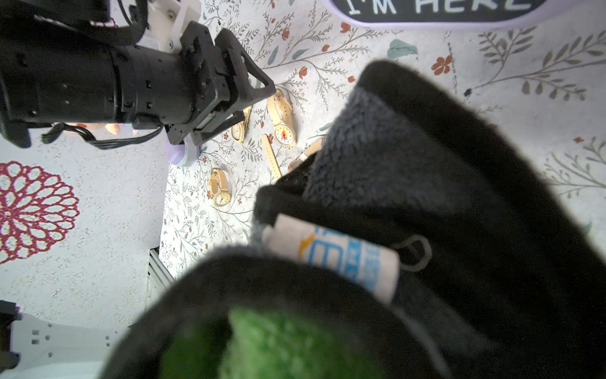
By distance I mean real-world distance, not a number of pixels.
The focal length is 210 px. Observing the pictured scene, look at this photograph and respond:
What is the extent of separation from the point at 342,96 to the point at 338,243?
24.0 centimetres

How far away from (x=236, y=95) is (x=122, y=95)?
7.6 cm

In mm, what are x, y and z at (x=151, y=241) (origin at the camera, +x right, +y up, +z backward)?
(-479, -167, -680)

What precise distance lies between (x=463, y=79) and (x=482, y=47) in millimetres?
25

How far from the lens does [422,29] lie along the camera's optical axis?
0.20m

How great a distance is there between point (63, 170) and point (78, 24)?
1.907 feet

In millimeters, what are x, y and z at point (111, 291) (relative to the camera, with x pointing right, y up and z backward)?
(-561, -293, -628)

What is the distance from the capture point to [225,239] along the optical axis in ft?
1.38

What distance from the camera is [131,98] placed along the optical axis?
14.4 cm

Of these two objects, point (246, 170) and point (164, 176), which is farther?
point (164, 176)

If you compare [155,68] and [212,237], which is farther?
[212,237]

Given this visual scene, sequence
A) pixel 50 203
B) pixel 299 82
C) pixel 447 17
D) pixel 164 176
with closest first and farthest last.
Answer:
pixel 447 17, pixel 299 82, pixel 50 203, pixel 164 176

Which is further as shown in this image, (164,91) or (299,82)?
(299,82)

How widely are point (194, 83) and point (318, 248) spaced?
0.18m

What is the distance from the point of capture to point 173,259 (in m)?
0.57

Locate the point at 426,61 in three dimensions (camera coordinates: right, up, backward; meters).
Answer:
(0.124, 0.113, -0.208)

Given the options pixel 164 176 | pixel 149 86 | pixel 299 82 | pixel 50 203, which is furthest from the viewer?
pixel 164 176

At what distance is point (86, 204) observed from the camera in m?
0.54

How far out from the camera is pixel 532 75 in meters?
0.16

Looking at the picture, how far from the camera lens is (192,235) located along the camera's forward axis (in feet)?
1.67

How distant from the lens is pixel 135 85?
14.3cm

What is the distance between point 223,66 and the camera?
174 millimetres

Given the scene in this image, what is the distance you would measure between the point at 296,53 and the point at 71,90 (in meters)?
0.26
